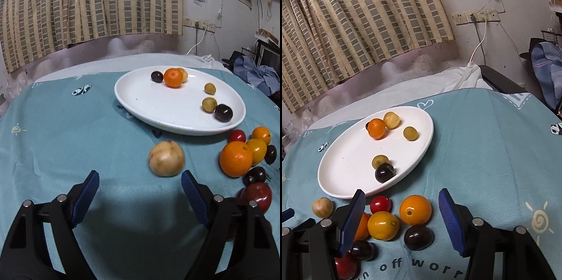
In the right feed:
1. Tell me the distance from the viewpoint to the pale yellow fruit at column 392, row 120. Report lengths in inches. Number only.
13.5
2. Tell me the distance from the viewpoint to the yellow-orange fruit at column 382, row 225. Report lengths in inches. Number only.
6.4
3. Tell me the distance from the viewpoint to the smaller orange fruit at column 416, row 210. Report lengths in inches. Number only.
6.3
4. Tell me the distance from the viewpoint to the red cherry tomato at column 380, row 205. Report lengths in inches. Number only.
7.8
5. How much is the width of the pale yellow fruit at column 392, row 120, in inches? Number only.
1.4
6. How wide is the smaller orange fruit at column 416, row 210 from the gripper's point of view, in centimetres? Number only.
3.8
